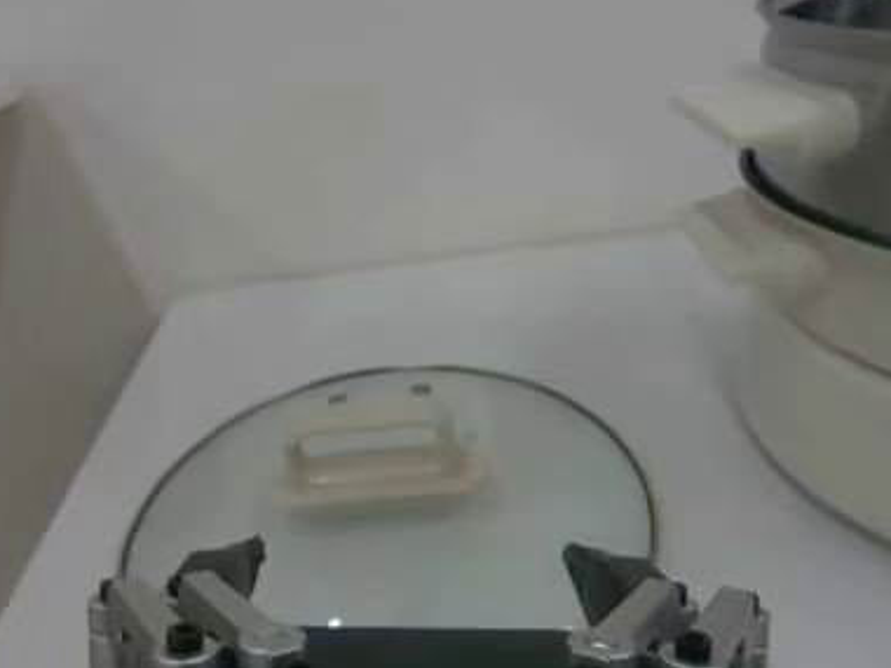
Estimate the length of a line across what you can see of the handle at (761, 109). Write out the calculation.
Real span ≈ 7.6 cm
Endpoints: (677, 94), (859, 127)
Span in pixels = √((859 − 677)² + (127 − 94)²) = 185 px
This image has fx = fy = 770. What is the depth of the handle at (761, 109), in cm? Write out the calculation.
Distance from the camera = focal length × real span / span in pixels = 770 × 7.6 / 185 = 31.6 cm
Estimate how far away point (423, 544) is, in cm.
39.4
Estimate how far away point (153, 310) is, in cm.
72.0
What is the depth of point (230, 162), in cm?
64.8
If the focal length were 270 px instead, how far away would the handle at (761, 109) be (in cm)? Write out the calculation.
Distance from the camera = focal length × real span / span in pixels = 270 × 7.6 / 185 = 11.1 cm
